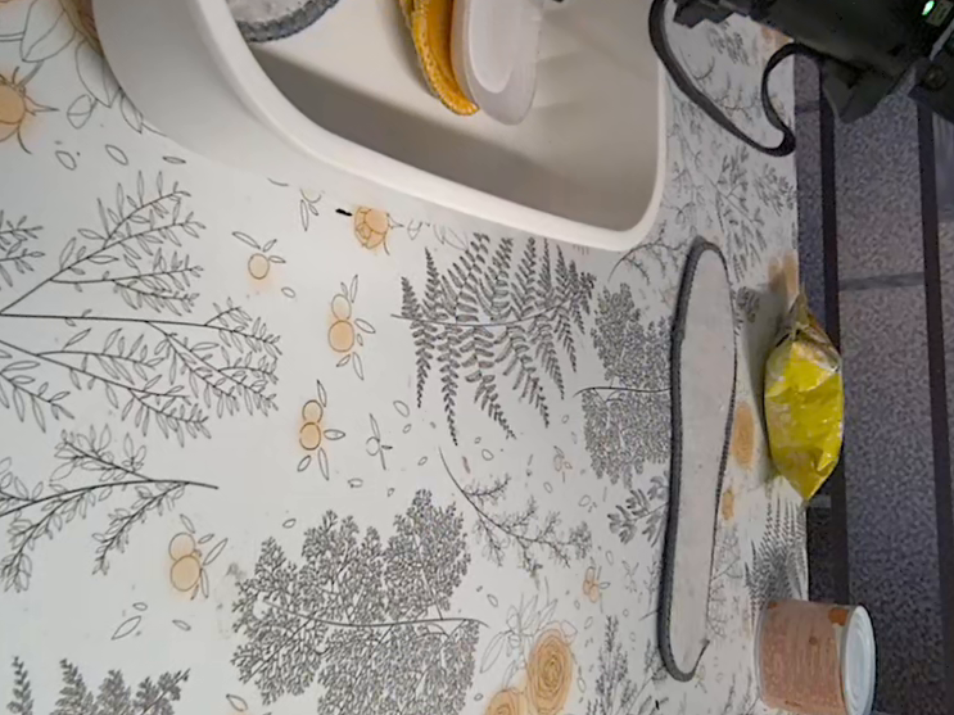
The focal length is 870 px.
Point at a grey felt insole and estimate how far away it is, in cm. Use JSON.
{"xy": [709, 313], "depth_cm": 58.8}
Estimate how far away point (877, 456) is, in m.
0.77
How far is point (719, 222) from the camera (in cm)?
61.3
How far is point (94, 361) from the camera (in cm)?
24.4
